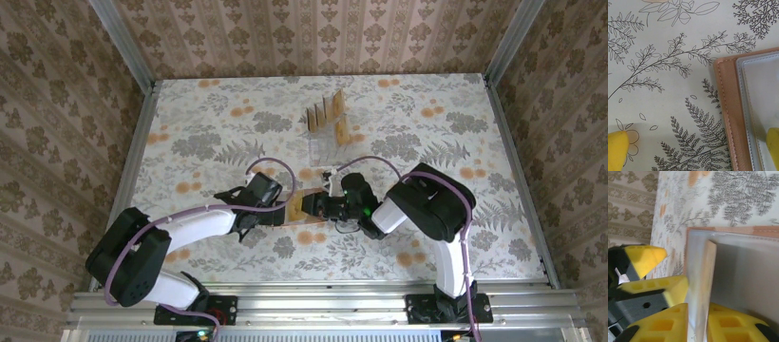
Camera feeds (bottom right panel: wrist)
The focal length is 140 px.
**Question:** Give the depth of the spot at pixel [715, 274] relative to the camera.
**Answer:** Measured from the camera, the spot at pixel [715, 274] is 0.116 m away.

**Question:** Give me the depth of the tan credit card at [707, 271].
**Answer:** The z-distance from the camera to the tan credit card at [707, 271] is 0.110 m.

**Question:** what depth is the spot at pixel [741, 245] at
**Answer:** The camera sees the spot at pixel [741, 245] at a depth of 0.092 m.

**Question:** How far off is the spot at pixel [741, 245] from the tan credit card at [707, 271]?
**Answer:** The actual distance between the tan credit card at [707, 271] and the spot at pixel [741, 245] is close to 0.033 m.

**Question:** what is distance of the spot at pixel [755, 293] to the camera
**Answer:** The picture puts the spot at pixel [755, 293] at a depth of 0.080 m.

